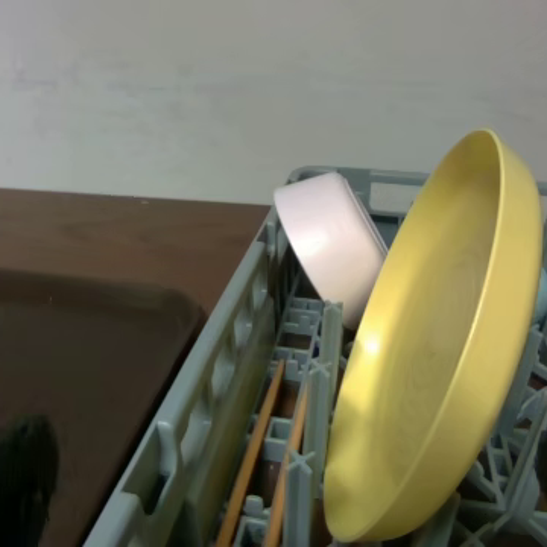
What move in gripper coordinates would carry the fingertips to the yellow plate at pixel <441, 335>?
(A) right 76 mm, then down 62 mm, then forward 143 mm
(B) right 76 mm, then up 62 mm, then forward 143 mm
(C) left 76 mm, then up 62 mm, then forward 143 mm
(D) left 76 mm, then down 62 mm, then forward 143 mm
A
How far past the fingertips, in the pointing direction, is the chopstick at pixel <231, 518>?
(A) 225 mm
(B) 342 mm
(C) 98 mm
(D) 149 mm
C
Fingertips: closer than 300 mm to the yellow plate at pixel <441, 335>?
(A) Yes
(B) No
A
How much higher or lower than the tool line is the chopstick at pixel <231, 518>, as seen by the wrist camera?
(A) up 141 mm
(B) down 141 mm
B
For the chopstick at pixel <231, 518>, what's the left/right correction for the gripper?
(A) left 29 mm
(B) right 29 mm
A
